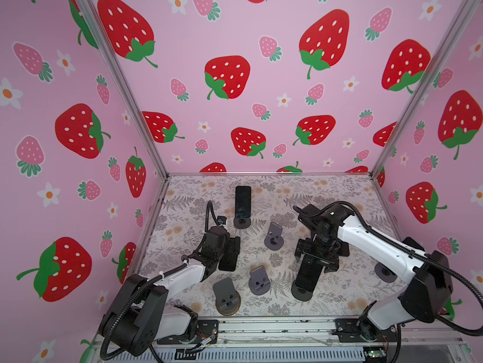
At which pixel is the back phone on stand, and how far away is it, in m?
(243, 194), 0.991 m
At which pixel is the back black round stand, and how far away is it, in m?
(239, 222), 1.033 m
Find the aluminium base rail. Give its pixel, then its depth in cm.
(341, 337), 73.9 cm
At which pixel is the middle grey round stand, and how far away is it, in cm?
(274, 240), 91.4 cm
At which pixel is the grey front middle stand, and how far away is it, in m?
(259, 283), 0.803 m
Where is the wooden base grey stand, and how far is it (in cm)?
(228, 301), 76.0 cm
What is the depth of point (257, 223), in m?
1.035
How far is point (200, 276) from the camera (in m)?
0.619
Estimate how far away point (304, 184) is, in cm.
119.5
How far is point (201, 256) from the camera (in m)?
0.676
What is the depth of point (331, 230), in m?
0.572
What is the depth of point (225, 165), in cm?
123.3
